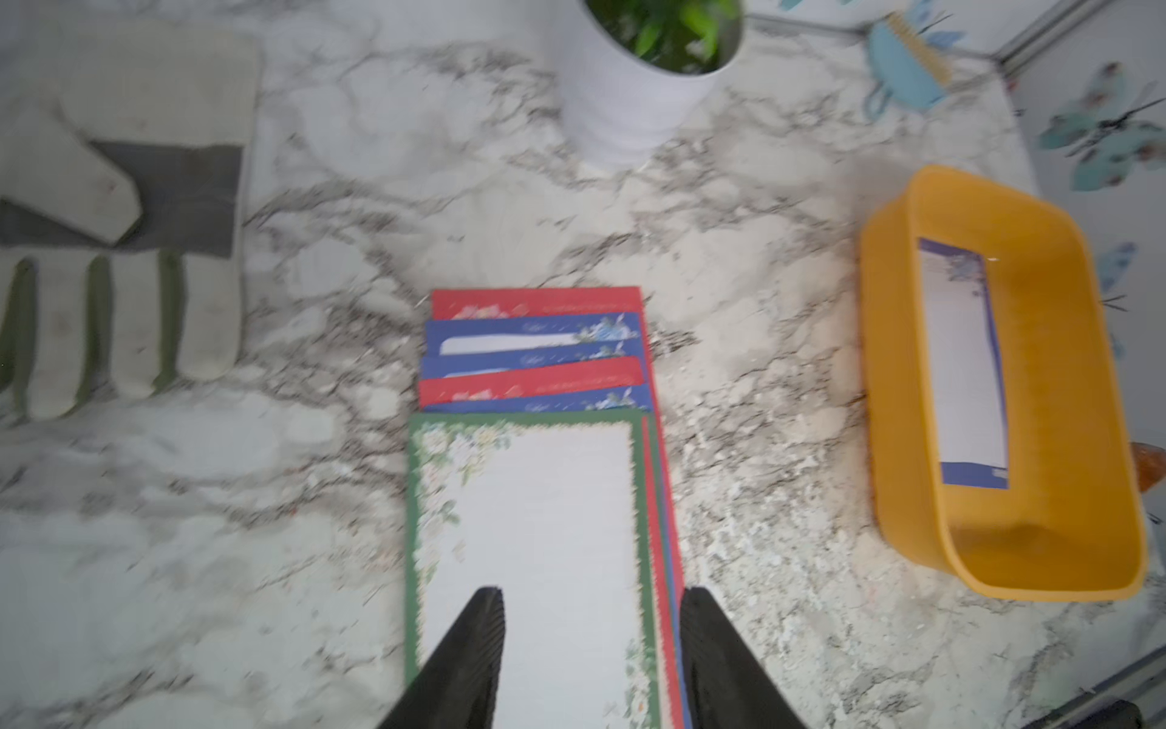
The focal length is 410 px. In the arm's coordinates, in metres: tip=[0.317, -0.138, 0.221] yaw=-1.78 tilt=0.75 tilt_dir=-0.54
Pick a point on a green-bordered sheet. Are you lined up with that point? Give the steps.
Green-bordered sheet: at (536, 517)
Spot straight below the gripper: (505, 517)
Gap right in the image ≈ 0.022 m
Gap up in the image ≈ -0.001 m
Image right, in the arm's axes = (cos(yaw), sin(yaw)) = (cos(-1.78), sin(-1.78)) = (-0.208, -0.978)
Image up, in the arm's axes = (-sin(yaw), cos(yaw)) = (0.978, -0.208)
Move = gap right × image right + gap up × image up = 0.022 × (-0.208, -0.978) + (-0.001) × (0.978, -0.208) = (-0.006, -0.021) m
Target = tip + move = (0.317, -0.138) + (-0.006, -0.021) = (0.311, -0.159) m
Distance to move = √((-0.006)² + (-0.021)²) = 0.022 m
Lined up (within 0.02 m)? 0.022 ≥ 0.02, so no
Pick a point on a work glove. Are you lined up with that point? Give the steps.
Work glove: at (120, 271)
Spot straight below the gripper: (505, 517)
Gap right in the image ≈ -0.237 m
Gap up in the image ≈ 0.141 m
Image right, in the arm's axes = (cos(yaw), sin(yaw)) = (cos(-1.78), sin(-1.78)) = (-0.208, -0.978)
Image up, in the arm's axes = (-sin(yaw), cos(yaw)) = (0.978, -0.208)
Move = gap right × image right + gap up × image up = -0.237 × (-0.208, -0.978) + 0.141 × (0.978, -0.208) = (0.187, 0.202) m
Target = tip + move = (0.317, -0.138) + (0.187, 0.202) = (0.504, 0.064) m
Distance to move = √(0.187² + 0.202²) = 0.275 m
Lined up (within 0.02 m)? 0.275 ≥ 0.02, so no
